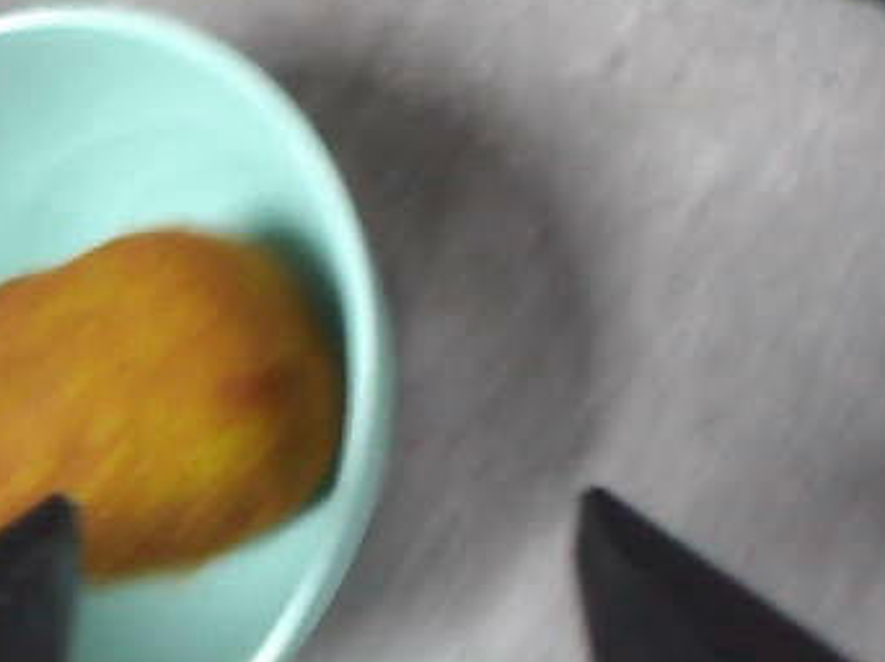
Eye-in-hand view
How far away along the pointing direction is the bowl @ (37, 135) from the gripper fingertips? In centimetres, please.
Around 10.7 cm forward.
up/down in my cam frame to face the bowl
Go up.
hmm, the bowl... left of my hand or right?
The answer is left.
